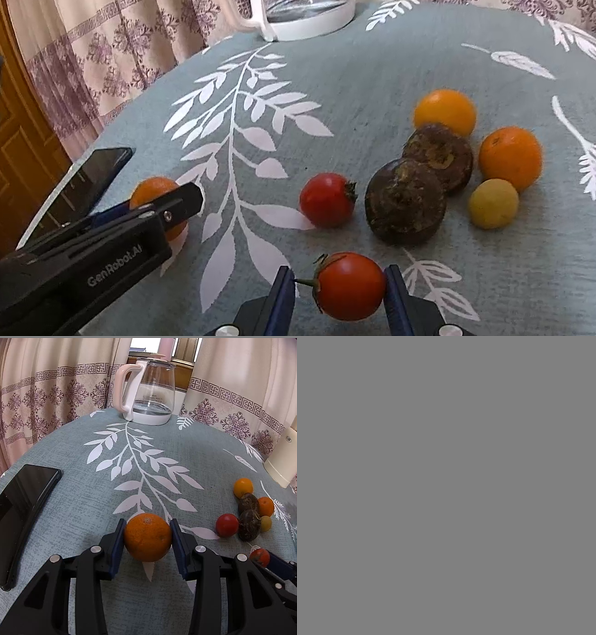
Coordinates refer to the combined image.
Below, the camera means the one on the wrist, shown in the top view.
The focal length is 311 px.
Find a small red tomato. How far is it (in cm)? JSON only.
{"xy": [348, 286], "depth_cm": 10.7}
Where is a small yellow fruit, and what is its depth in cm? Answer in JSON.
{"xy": [493, 202], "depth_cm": 14.2}
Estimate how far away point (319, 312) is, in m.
0.14
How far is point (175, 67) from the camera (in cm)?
38.3
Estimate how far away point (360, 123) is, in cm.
22.8
